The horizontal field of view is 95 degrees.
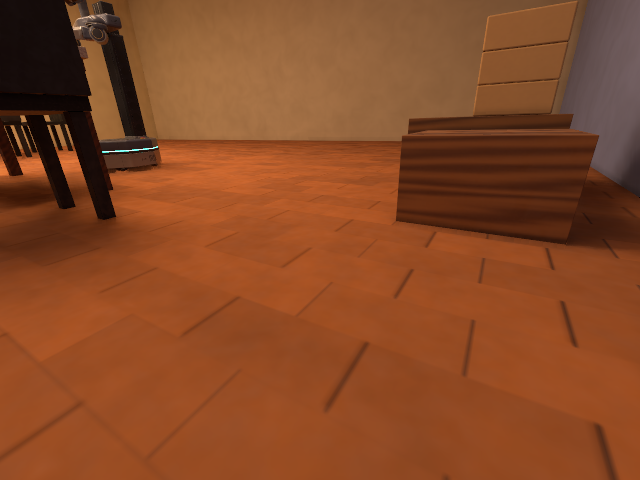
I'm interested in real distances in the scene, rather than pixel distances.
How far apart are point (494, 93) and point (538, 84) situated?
6.21 inches

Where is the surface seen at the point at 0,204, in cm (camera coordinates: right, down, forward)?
(-164.7, -18.3, 151.7)

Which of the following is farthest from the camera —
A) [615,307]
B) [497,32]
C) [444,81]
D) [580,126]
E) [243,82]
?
[243,82]

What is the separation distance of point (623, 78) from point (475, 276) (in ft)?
6.793

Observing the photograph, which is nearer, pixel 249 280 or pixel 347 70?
pixel 249 280

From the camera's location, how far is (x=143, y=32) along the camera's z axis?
22.682 feet

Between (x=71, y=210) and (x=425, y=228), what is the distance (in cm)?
156.0

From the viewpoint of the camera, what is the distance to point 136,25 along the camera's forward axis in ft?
22.808

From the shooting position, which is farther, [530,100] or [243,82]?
[243,82]

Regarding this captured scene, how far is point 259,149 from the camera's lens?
162.40 inches

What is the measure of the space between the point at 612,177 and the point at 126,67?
3.517m

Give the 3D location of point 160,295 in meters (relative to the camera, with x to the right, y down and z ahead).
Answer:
(-0.359, 0.125, 0.661)

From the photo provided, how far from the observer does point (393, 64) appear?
176.64 inches

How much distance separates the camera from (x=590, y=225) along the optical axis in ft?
3.252

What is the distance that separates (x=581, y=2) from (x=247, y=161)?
4150 millimetres

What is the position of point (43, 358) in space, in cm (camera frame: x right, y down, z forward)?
(-46.1, 19.8, 49.0)

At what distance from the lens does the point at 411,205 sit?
3.416 feet

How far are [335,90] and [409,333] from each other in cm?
531.6

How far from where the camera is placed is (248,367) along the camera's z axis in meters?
0.460

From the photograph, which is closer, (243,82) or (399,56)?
(399,56)

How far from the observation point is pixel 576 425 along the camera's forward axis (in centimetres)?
36.0

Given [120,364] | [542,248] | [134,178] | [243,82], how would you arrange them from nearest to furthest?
[120,364]
[542,248]
[134,178]
[243,82]

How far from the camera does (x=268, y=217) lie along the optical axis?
117.8cm
